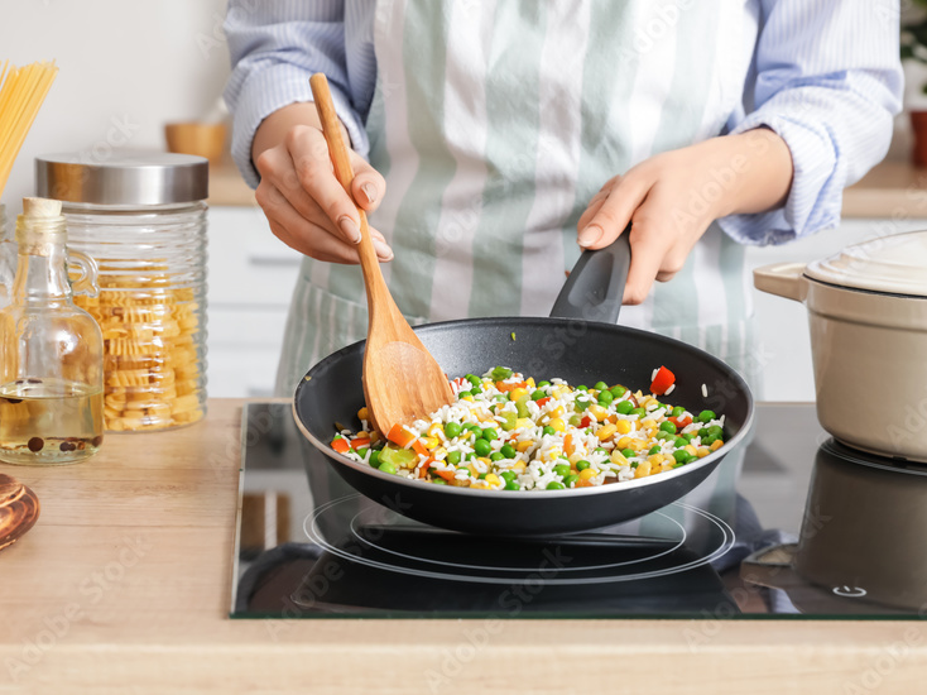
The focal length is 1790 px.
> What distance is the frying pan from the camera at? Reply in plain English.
The z-distance from the camera to the frying pan is 115.6 centimeters.
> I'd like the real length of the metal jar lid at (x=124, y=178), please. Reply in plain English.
From one end to the other, the metal jar lid at (x=124, y=178) is roughly 11.2 centimeters.
